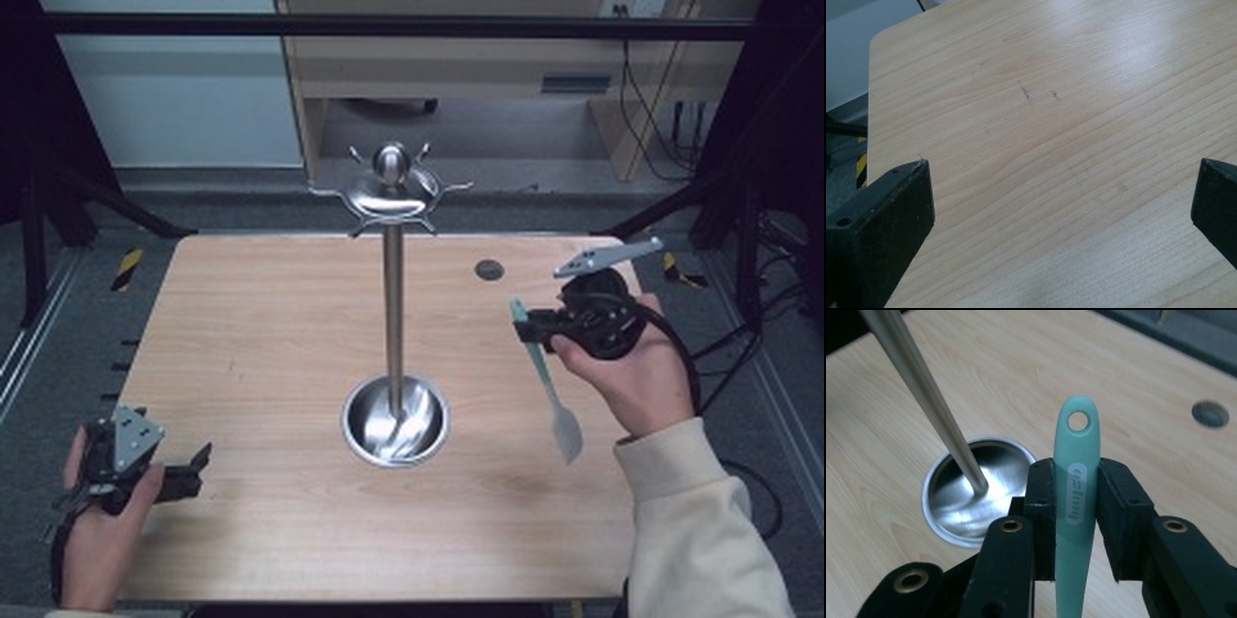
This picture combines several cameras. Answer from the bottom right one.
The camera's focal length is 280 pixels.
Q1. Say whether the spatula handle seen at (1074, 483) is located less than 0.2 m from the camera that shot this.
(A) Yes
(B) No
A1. (A)

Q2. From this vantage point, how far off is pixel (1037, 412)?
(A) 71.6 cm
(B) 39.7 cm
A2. (B)

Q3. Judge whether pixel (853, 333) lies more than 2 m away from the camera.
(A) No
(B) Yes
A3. (A)

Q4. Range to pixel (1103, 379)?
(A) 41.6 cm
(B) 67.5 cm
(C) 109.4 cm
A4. (A)

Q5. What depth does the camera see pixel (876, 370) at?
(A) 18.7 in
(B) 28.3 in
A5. (A)

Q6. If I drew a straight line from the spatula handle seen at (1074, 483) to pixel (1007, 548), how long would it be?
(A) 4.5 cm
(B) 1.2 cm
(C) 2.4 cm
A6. (A)

